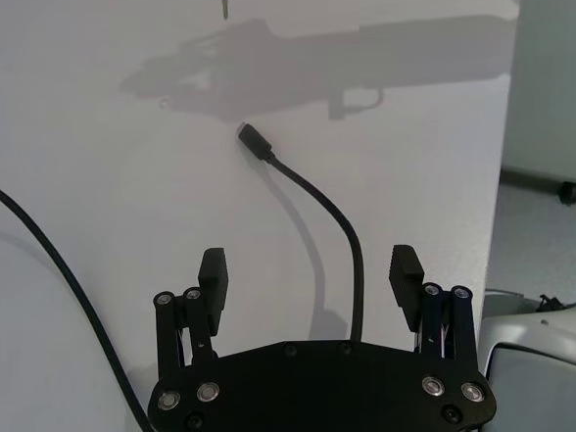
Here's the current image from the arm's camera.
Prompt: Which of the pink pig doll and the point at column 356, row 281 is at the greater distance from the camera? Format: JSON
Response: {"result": null}

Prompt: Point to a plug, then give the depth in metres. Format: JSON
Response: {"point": [250, 136], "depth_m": 0.298}

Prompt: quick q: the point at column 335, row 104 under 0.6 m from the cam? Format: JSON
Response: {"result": true}

